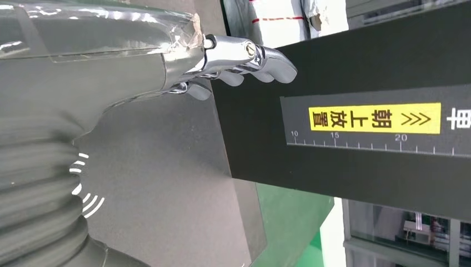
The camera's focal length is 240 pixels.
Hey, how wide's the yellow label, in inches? Approximately 0.8 inches.
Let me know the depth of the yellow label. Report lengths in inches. Approximately 6.8 inches.
